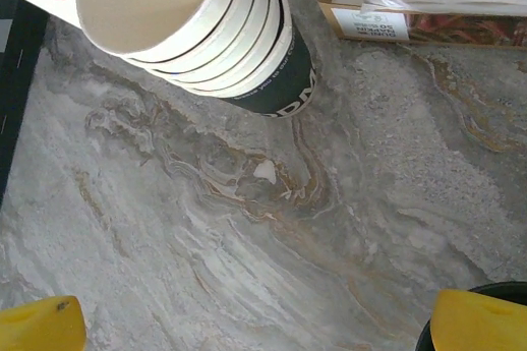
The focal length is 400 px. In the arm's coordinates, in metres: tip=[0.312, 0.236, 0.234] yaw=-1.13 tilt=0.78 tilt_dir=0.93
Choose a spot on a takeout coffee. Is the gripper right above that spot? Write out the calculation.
Takeout coffee: at (193, 14)
Where the gripper would land: (384, 271)
Offset right in the picture: about -0.041 m
Offset up in the picture: about 0.110 m
Picture right, in the arm's axes = (cos(yaw), sin(yaw)) = (cos(-1.13), sin(-1.13)) = (0.427, -0.904)
Picture up, in the arm's axes = (-sin(yaw), cos(yaw)) = (0.904, 0.427)
Move = offset right * picture right + offset up * picture up = -0.041 * (0.427, -0.904) + 0.110 * (0.904, 0.427) = (0.082, 0.084) m
Target = tip + move = (0.312, 0.236) + (0.082, 0.084) = (0.394, 0.320) m
Distance to move = sqrt(0.082^2 + 0.084^2) = 0.117 m
Lined up (within 0.02 m)? 0.117 >= 0.02, so no
